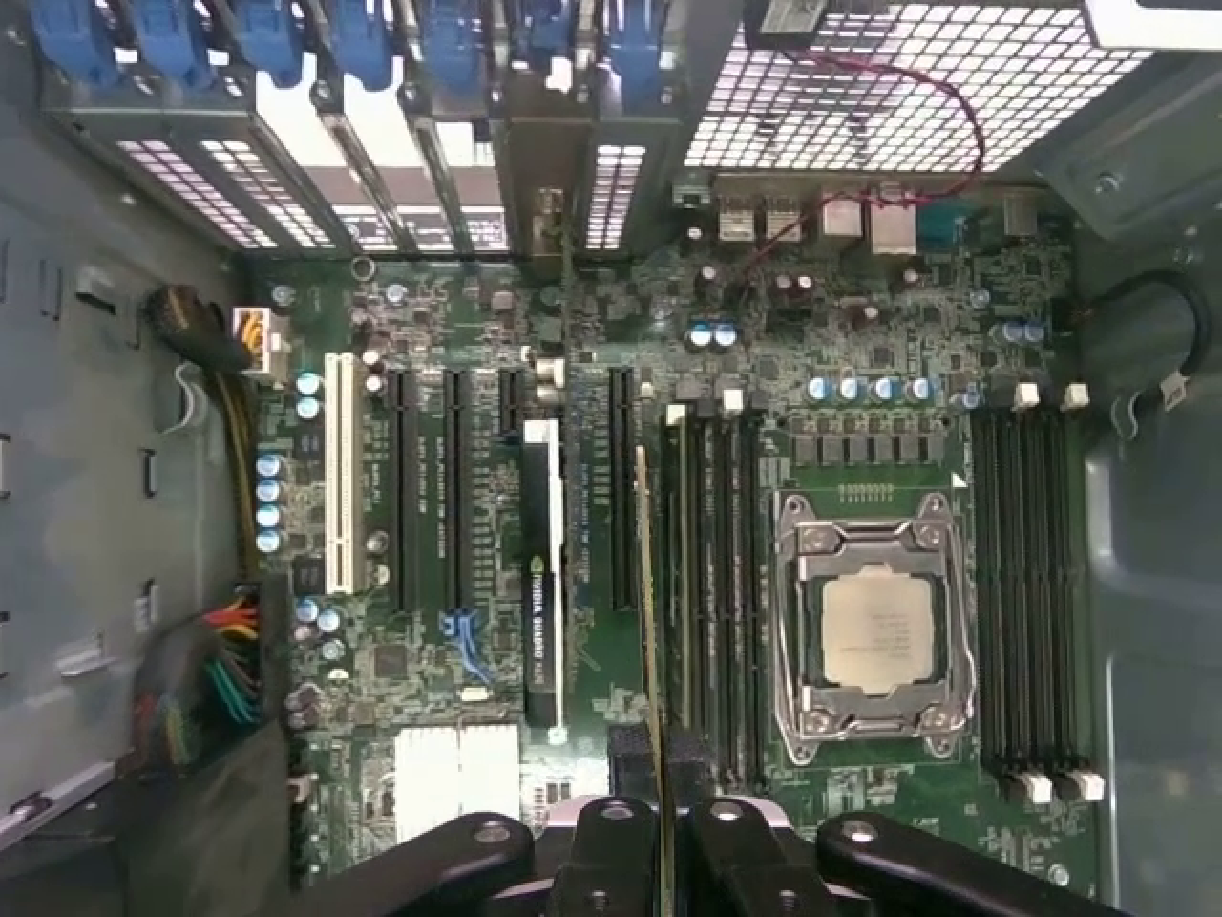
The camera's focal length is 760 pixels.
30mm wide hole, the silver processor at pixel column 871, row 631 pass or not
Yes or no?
No
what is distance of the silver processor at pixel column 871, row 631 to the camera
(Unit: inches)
11.2in
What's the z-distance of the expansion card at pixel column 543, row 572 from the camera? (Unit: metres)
0.216m
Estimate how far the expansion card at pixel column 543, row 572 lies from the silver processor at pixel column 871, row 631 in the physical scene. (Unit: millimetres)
141mm
